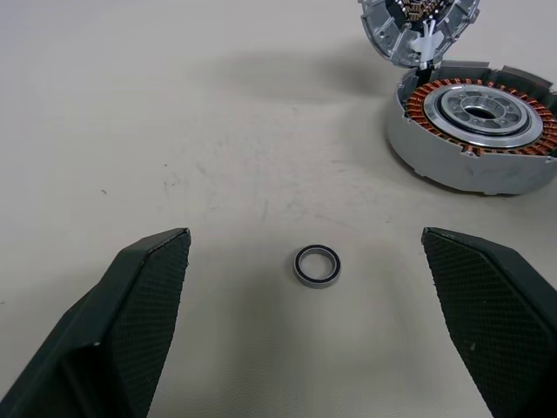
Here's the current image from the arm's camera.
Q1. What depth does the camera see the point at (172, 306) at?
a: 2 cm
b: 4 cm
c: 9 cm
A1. c

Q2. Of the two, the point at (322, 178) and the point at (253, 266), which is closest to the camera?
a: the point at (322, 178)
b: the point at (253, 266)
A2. b

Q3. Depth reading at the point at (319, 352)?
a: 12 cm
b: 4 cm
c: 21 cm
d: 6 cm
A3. a

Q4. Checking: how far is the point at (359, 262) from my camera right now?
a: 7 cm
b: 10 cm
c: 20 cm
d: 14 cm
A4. d

